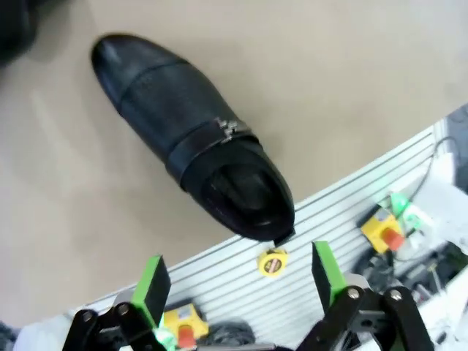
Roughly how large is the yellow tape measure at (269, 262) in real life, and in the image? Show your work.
Physical size ≈ 6.3 cm
Opposite edges: (257, 264), (287, 261)
Size in the image = √((287 - 257)² + (264 - 261)²) = 30 px
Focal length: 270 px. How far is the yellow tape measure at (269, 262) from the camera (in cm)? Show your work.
Distance = focal length × physical size / size in the image = 270 × 6.3 / 30 = 56.7 cm
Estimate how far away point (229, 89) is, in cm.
28.4
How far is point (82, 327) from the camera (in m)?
0.08
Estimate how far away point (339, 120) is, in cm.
32.2
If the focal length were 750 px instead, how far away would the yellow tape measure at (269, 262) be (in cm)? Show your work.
Distance = focal length × physical size / size in the image = 750 × 6.3 / 30 = 157.5 cm
